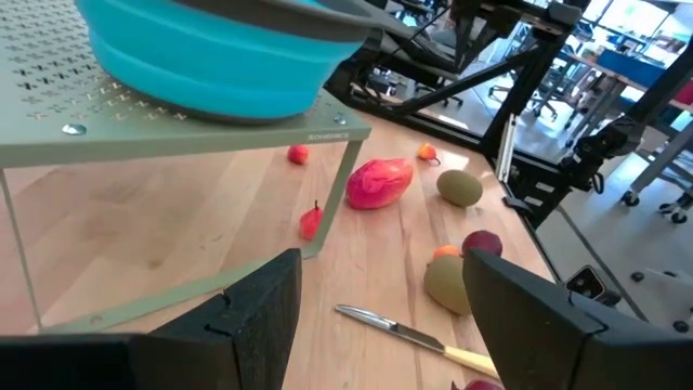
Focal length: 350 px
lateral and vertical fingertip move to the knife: Right 0.095 meters / down 0.187 meters
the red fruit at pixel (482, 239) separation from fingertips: 0.353 meters
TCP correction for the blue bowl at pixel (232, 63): Left 0.068 meters / up 0.059 meters
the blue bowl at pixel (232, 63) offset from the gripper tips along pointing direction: 0.088 meters
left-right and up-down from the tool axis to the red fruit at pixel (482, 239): Right 0.151 meters / down 0.138 meters
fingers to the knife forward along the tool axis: 0.151 meters
